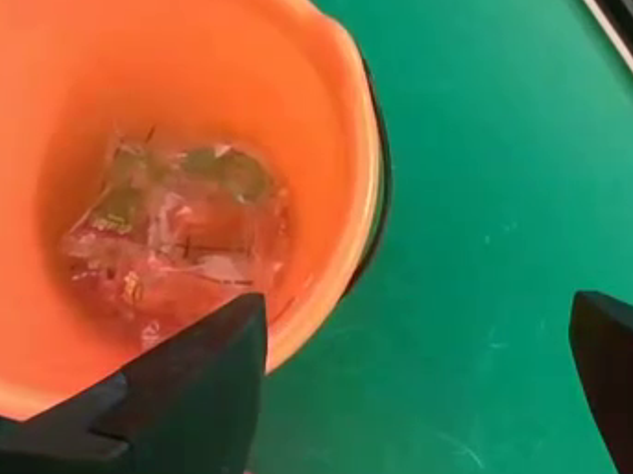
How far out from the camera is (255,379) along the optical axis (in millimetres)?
100

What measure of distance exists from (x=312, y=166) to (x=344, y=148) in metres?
0.041

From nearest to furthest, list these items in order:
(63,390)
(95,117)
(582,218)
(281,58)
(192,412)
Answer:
(192,412) < (63,390) < (281,58) < (95,117) < (582,218)

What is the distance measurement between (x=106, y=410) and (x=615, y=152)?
0.347 m

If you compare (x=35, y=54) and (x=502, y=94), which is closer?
(x=35, y=54)

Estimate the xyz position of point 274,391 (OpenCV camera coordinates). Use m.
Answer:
(-0.021, 0.079, 0.314)

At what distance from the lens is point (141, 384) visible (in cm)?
7.3

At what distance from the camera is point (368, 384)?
1.030ft

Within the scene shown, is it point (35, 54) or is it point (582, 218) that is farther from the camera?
point (582, 218)

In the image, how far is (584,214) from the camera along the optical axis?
1.093 ft

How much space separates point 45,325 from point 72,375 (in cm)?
4.6

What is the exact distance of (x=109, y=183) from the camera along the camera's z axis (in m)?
0.295

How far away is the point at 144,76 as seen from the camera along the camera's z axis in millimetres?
265

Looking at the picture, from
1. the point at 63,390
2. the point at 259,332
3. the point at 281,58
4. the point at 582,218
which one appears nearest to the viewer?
the point at 259,332

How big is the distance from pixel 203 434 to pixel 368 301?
0.249m

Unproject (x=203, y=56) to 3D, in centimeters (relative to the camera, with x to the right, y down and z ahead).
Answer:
(-4.6, -7.5, 25.1)

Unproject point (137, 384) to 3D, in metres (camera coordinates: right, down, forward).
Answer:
(-0.021, 0.017, 0.073)

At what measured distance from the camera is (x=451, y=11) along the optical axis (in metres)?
0.363

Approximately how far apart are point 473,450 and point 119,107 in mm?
241

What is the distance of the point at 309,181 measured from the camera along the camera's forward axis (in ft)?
0.841

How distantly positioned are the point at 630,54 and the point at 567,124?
0.217ft

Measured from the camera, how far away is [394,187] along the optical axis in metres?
0.337

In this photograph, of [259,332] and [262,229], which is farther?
[262,229]
